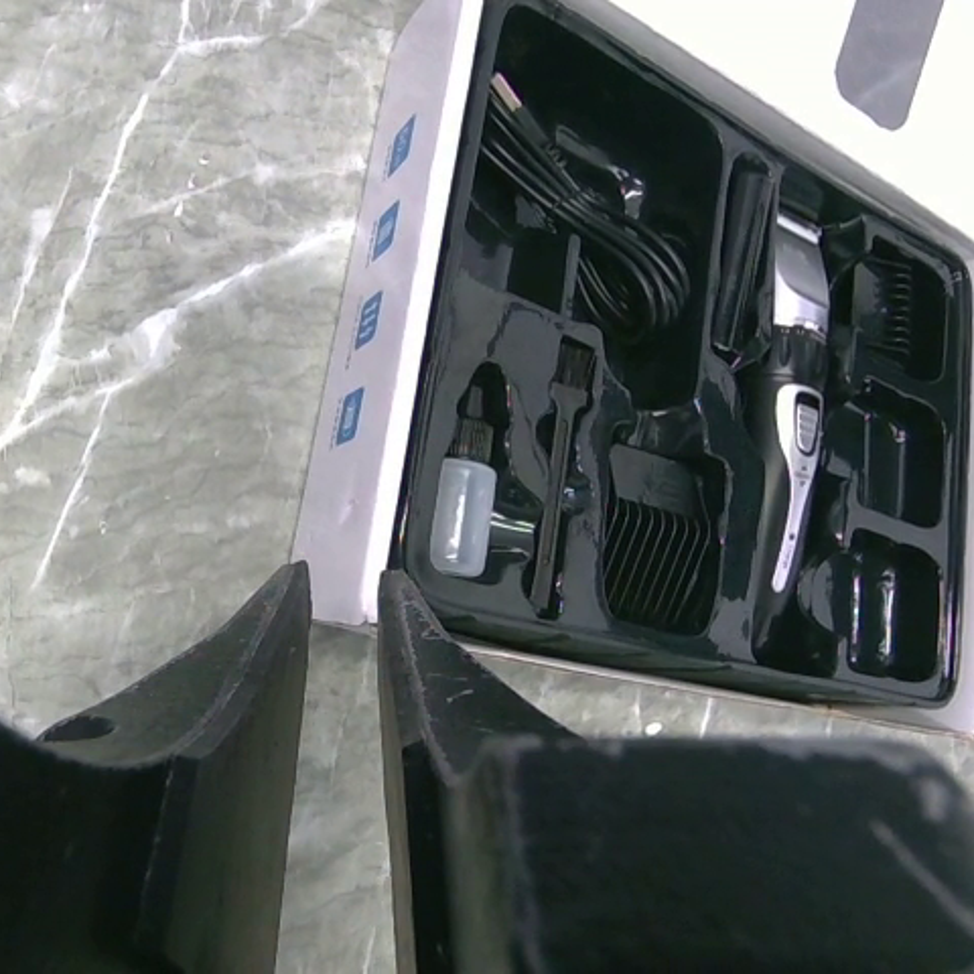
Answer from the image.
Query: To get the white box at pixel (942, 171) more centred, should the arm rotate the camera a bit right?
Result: yes
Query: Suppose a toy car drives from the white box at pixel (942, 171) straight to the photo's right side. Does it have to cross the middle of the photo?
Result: no
